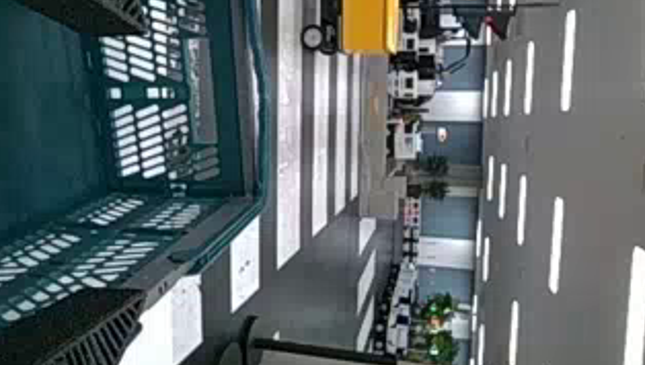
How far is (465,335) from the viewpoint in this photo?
13347mm

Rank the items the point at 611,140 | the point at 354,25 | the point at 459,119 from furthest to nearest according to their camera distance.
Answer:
the point at 459,119 > the point at 611,140 > the point at 354,25

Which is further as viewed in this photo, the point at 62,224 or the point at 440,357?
the point at 440,357

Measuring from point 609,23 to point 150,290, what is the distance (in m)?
5.322

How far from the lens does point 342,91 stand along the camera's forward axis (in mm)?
4957

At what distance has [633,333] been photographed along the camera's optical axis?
362.3cm

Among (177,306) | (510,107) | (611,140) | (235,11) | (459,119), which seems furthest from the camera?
(459,119)

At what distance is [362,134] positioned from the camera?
6469 millimetres

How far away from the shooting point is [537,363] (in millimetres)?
6558

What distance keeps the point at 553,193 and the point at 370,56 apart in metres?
3.255

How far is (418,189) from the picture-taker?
13707 millimetres

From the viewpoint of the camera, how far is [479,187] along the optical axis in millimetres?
13609

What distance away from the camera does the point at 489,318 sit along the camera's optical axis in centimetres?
1068.8

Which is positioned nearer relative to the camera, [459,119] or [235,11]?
[235,11]

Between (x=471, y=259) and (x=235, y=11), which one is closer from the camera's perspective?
(x=235, y=11)

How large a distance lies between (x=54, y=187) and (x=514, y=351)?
8799 mm

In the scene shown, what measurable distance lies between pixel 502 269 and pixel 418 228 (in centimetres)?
426.5

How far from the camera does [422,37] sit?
30.573 feet

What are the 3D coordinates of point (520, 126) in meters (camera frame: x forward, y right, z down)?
(8.425, 3.734, -1.074)

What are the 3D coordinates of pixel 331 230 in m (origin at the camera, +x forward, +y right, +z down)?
(4.879, 0.097, 0.520)

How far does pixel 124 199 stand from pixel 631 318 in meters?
4.340

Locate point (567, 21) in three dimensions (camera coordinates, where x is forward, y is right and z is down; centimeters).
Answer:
(560.6, 311.9, -205.6)

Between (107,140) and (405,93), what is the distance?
8.804 m
